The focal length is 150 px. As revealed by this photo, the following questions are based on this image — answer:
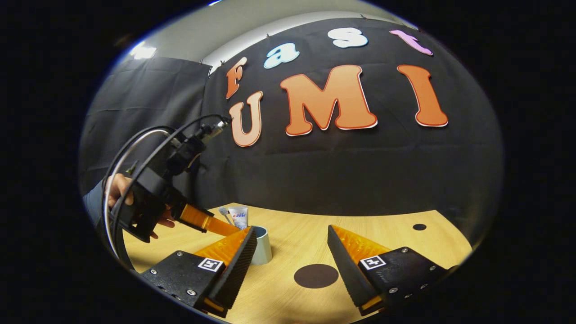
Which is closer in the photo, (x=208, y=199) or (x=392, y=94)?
(x=392, y=94)

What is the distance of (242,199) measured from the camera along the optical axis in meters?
0.844

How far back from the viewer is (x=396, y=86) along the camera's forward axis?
0.321m

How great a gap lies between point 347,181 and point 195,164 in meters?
1.028

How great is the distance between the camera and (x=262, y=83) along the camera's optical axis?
0.632 m

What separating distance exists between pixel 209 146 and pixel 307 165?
74.0 cm

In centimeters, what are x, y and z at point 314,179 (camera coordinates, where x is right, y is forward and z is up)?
(10.2, 57.5, -6.4)

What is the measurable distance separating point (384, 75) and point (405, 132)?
248 mm

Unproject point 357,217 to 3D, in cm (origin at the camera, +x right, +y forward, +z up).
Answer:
(27.6, 49.9, -23.4)

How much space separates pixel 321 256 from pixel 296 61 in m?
0.858

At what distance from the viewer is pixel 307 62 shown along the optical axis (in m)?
0.485

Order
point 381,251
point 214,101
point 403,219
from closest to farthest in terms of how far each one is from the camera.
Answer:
point 381,251, point 403,219, point 214,101

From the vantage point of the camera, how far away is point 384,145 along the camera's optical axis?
40.3 centimetres

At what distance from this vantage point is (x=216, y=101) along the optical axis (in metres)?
0.870

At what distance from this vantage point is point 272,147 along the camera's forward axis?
65.4 cm

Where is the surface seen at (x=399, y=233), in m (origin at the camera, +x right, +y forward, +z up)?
(0.340, 0.295, -0.235)

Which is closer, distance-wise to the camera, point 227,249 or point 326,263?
point 227,249

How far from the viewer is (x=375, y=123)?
1.316 feet

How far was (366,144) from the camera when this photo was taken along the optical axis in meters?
0.438

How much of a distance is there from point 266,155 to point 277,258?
0.509 metres

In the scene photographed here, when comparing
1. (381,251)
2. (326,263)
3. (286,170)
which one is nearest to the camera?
(381,251)

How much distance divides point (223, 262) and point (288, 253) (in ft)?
1.095

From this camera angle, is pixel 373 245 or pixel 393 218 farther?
pixel 393 218
